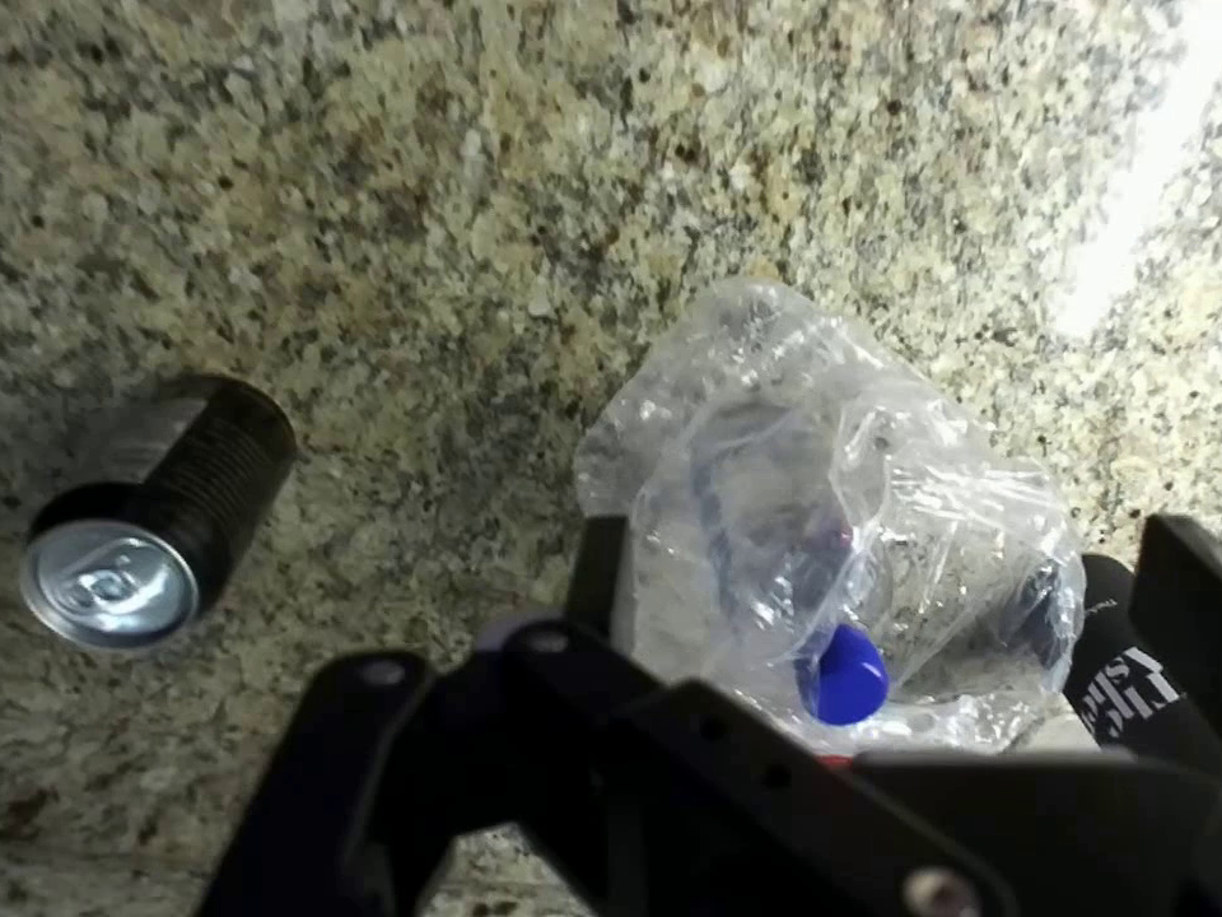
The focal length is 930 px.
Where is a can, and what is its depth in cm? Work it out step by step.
Position in the image: (219, 473)
Endpoints: (62, 637), (261, 391)
Apparent span = √((261 − 62)² + (637 − 391)²) = 316 px
Real span ≈ 12.6 cm
Depth = focal length × real span ÷ apparent span = 930 × 12.6 ÷ 316 = 37.1 cm
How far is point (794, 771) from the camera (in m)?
0.086
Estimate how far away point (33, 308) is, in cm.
38.7
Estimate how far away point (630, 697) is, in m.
0.100
